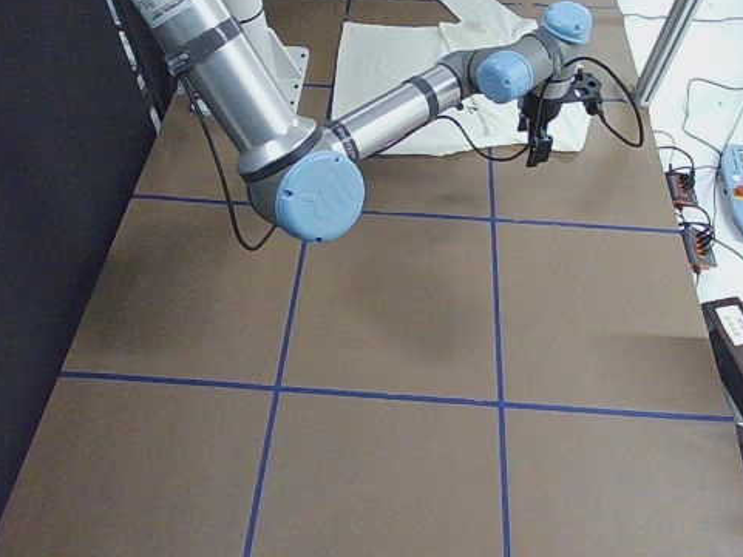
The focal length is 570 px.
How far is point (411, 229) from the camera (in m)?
1.222
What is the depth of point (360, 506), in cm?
91.0
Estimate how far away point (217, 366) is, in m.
1.044
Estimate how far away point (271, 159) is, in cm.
66.8
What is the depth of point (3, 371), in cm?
95.2
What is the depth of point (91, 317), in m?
1.100
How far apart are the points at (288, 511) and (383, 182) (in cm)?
69.3
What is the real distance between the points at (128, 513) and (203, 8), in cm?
77.9
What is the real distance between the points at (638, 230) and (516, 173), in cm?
28.9
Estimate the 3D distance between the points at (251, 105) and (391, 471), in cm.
63.1
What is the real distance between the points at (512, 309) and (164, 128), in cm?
92.0
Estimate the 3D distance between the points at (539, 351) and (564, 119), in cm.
63.0
